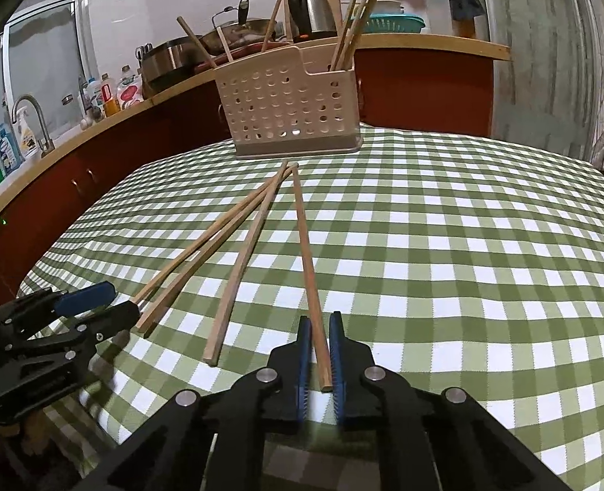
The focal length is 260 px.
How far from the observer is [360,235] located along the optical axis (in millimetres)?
181

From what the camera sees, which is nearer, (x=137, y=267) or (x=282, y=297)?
(x=282, y=297)

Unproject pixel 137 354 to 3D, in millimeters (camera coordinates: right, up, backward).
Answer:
(-107, -67, -133)

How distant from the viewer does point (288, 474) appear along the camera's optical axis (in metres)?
0.072

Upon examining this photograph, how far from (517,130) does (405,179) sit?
144.5 centimetres

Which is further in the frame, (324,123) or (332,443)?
(324,123)

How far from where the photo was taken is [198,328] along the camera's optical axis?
5.64 inches

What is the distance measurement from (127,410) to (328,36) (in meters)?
0.928

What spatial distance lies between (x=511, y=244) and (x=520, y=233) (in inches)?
0.85

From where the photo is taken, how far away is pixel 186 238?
0.227 metres

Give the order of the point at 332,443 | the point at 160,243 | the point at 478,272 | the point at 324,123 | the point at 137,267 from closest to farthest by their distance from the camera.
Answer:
the point at 332,443, the point at 478,272, the point at 137,267, the point at 160,243, the point at 324,123

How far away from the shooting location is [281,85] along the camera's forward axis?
0.274 m

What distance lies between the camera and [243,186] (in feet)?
0.938

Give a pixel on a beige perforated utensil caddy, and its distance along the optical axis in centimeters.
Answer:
(291, 104), 28.8 centimeters

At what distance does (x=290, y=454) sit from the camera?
0.080m

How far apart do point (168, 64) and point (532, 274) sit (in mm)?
1225

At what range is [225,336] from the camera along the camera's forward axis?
13.5 cm

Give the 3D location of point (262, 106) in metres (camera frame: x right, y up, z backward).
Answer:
(-0.053, 0.179, -0.302)

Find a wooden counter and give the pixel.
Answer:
(106,124)
